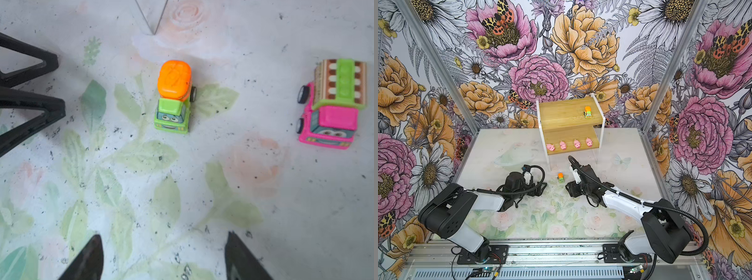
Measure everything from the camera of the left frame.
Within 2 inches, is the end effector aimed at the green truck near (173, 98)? yes
